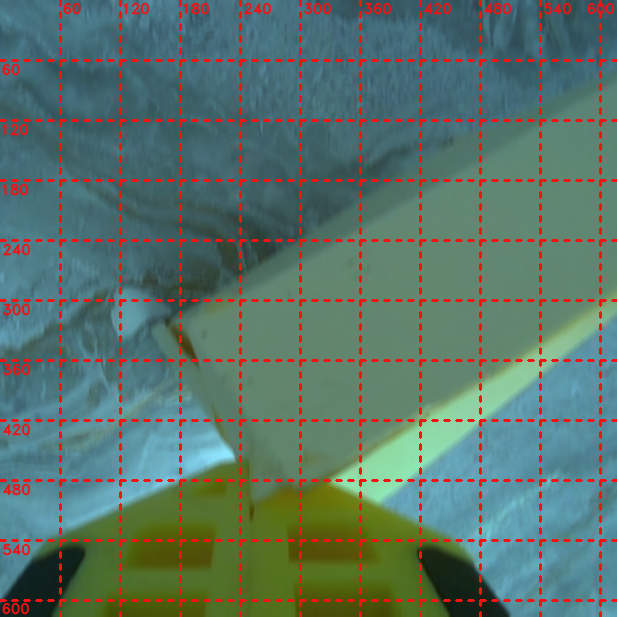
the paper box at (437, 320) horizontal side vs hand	Right.
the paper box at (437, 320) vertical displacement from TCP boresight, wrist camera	Up 1.1 inches.
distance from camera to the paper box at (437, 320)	3.6 inches.
